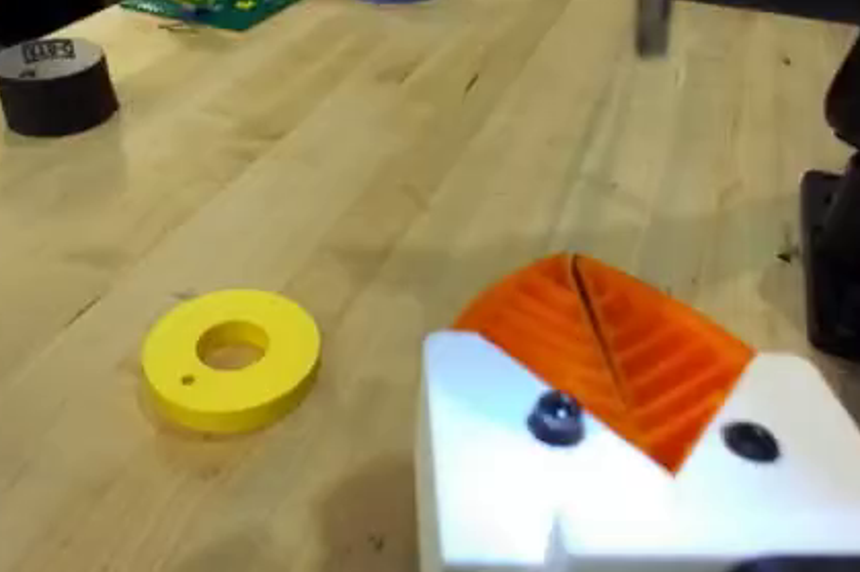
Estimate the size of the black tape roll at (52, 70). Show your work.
Real size ≈ 8.1 cm
Opposite edges: (3, 102), (107, 71)
Size in the image = √((107 − 3)² + (102 − 71)²) = 109 px
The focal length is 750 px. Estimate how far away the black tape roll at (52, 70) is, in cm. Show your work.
Distance = focal length × real size ÷ size in the image = 750 × 8.1 ÷ 109 = 55.7 cm
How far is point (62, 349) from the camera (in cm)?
40.2
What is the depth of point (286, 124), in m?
0.618
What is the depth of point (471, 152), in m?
0.586
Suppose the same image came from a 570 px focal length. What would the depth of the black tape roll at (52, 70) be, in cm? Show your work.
Distance = focal length × real size ÷ size in the image = 570 × 8.1 ÷ 109 = 42.4 cm
